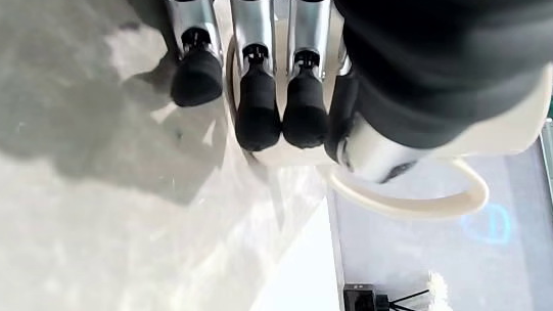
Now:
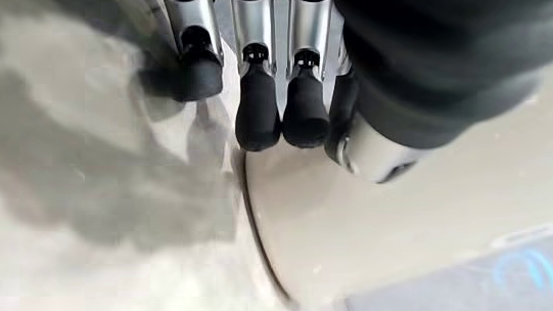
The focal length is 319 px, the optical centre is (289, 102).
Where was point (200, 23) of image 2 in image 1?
on the gripper
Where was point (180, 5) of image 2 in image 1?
on the gripper
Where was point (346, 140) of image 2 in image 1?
on the gripper
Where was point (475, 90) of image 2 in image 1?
on the gripper
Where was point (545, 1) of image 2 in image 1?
on the gripper
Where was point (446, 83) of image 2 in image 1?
on the gripper
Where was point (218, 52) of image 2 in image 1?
on the gripper
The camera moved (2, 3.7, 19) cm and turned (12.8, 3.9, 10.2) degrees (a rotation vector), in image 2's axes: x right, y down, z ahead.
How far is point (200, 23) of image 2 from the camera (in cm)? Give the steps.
In image 1: it moves with the camera, so can't triangulate
Estimated depth: about 11.8 cm
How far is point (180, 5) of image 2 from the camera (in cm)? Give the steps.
In image 1: it moves with the camera, so can't triangulate
Estimated depth: about 11.1 cm
